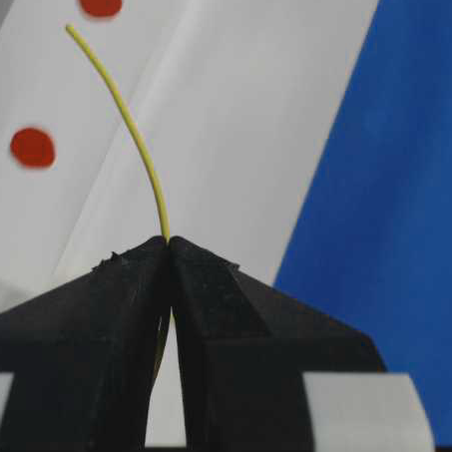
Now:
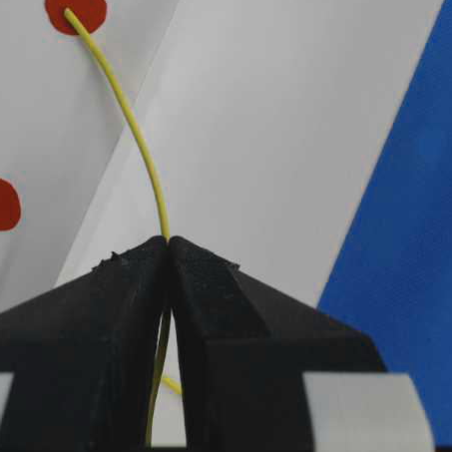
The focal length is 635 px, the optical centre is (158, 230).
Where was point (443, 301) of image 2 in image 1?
[387, 250]
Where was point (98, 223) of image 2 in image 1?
[111, 174]
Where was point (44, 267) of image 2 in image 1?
[72, 199]
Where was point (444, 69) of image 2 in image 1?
[379, 66]
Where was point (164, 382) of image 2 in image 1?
hidden
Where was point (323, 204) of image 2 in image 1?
[288, 164]
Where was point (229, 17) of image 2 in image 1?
[212, 19]
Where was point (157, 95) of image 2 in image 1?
[157, 76]
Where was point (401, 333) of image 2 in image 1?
[354, 275]
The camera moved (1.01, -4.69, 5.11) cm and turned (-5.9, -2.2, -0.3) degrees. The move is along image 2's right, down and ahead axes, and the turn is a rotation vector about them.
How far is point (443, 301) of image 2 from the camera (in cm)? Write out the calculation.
Match in image 1: (387, 250)
Lens distortion: small
With the camera's turn undone = (387, 250) rotated by (5.9, 2.2, 0.3) degrees = (416, 186)
Shift in y = 186 - 301 = -115 px
Pixels from centre = 186 - 230 = -44 px
Depth = (focal length * move down - pixels from centre * move ahead) / shift = (635 * (-4.69) - (-44) * 5.11) / (-115) = (-2978.15 - (-224.84)) / (-115) = -2753.31 / (-115) = 23.9 cm
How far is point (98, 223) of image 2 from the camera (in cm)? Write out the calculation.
Match in image 1: (111, 174)
Lens distortion: small
With the camera's turn undone = (111, 174) rotated by (5.9, 2.2, 0.3) degrees = (135, 107)
Shift in y = 107 - 223 = -116 px
Pixels from centre = 107 - 230 = -123 px
Depth = (focal length * move down - pixels from centre * move ahead) / shift = (635 * (-4.69) - (-123) * 5.11) / (-116) = (-2978.15 - (-628.53)) / (-116) = -2349.62 / (-116) = 20.3 cm
